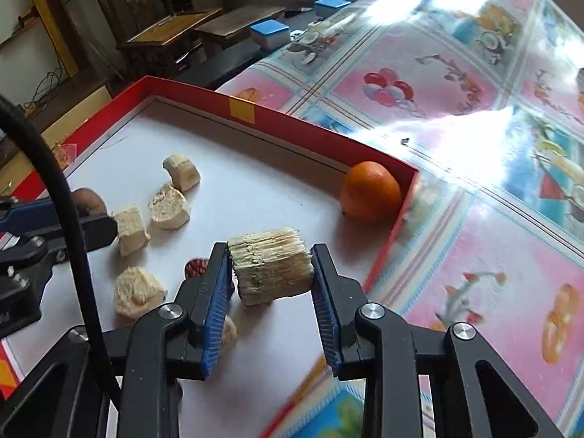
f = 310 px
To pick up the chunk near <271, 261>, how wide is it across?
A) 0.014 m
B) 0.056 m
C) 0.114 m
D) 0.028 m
D) 0.028 m
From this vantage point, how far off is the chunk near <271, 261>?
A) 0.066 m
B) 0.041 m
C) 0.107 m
C) 0.107 m
